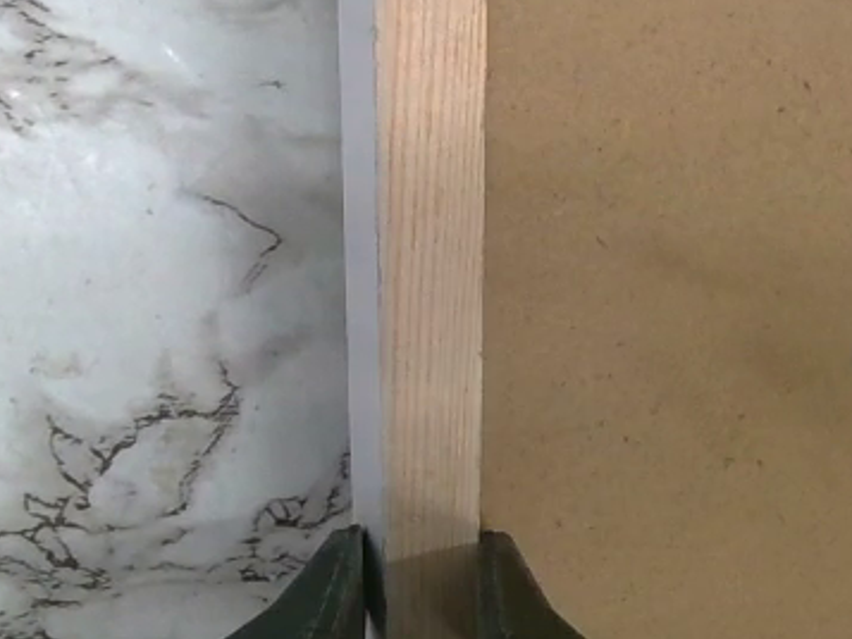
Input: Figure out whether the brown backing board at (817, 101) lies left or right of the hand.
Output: Right.
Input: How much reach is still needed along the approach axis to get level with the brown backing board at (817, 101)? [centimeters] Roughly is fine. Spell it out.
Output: Six centimetres.
